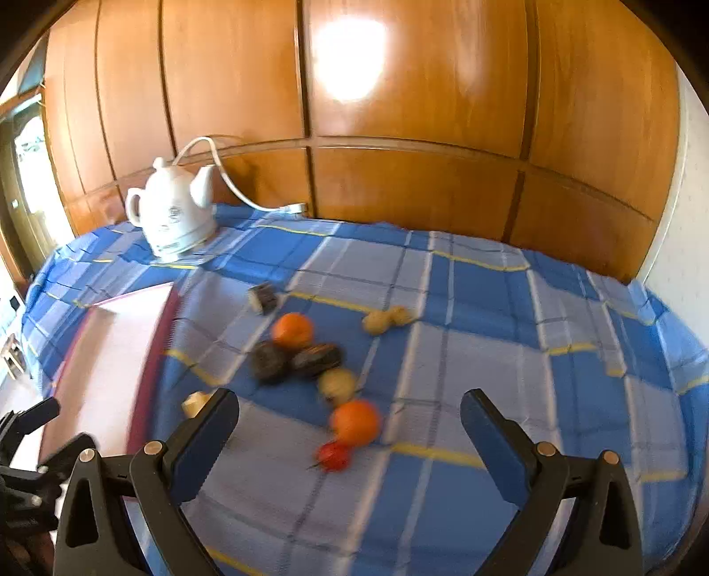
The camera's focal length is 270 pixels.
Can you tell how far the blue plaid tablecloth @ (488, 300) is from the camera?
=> About 33.6 cm
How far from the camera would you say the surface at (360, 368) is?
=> About 27.3 cm
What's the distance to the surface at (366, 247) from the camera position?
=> About 43.5 cm
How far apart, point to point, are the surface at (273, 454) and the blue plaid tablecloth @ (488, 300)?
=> About 31.8 cm
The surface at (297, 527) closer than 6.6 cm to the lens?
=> No
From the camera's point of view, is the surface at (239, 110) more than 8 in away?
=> Yes
